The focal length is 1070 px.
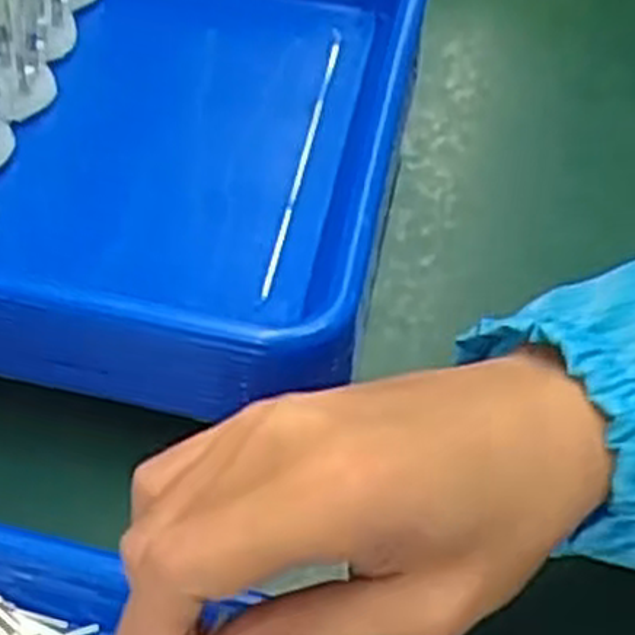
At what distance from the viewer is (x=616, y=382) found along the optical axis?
29.1 cm

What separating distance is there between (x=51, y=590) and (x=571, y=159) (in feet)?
1.116

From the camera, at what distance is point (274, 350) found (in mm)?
377

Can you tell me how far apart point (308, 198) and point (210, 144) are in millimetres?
63

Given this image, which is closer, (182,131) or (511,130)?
(182,131)

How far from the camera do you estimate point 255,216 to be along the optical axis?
451 mm

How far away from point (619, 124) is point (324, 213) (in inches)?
8.64

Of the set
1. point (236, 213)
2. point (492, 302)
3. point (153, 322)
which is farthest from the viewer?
point (492, 302)

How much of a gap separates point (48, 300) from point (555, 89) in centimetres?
31.1

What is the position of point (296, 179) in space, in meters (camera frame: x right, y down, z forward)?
(-0.010, -0.056, 0.455)

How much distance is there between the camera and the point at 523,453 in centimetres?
26.7

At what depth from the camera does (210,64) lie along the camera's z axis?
519mm

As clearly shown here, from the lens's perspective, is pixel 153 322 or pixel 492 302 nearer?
pixel 153 322

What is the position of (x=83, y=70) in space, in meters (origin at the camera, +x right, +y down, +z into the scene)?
(-0.109, -0.114, 0.506)

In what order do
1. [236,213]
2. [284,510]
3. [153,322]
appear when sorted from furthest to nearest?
[236,213] → [153,322] → [284,510]

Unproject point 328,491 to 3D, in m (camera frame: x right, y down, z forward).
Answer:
(0.002, 0.037, 0.230)

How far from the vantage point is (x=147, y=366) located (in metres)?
0.390

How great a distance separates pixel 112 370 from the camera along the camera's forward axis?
39.4 cm

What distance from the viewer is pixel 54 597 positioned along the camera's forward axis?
369mm

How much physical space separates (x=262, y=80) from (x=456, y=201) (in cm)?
10.9

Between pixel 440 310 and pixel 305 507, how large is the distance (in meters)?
0.277

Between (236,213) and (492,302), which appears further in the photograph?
(492,302)

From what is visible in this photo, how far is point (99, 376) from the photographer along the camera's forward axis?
1.305 feet
